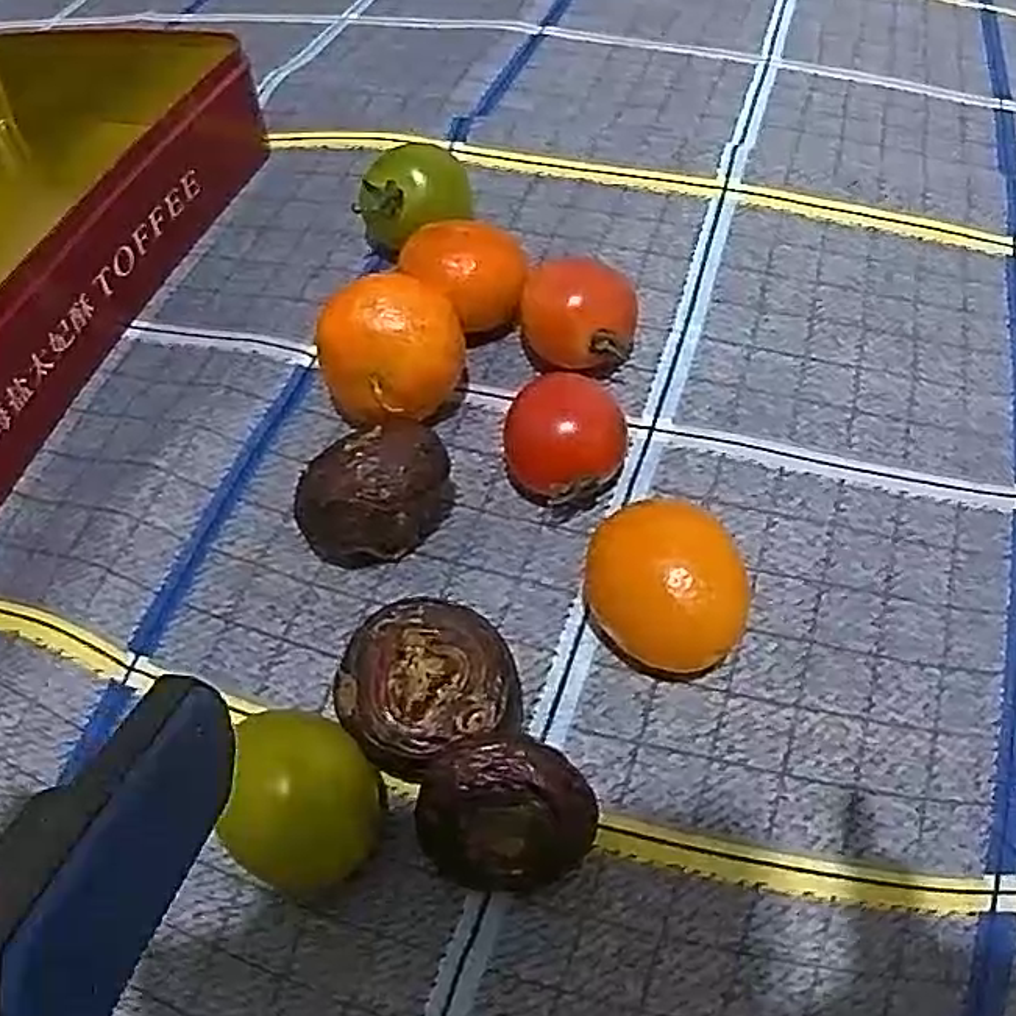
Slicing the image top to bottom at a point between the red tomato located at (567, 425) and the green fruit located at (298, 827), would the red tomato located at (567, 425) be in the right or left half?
right
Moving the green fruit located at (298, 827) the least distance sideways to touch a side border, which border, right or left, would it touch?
left
